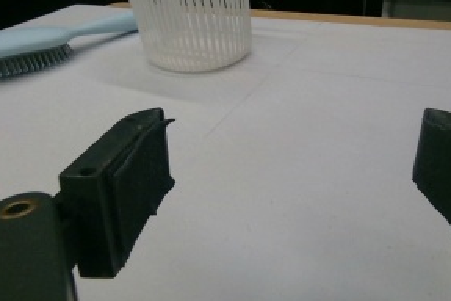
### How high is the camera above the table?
15.3 centimetres

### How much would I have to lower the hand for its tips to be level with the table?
8.3 centimetres

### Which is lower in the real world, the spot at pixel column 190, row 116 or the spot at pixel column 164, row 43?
the spot at pixel column 190, row 116

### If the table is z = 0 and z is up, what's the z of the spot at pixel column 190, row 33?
4.7 centimetres

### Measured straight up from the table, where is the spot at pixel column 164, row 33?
4.5 centimetres

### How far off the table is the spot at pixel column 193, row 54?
2.5 centimetres

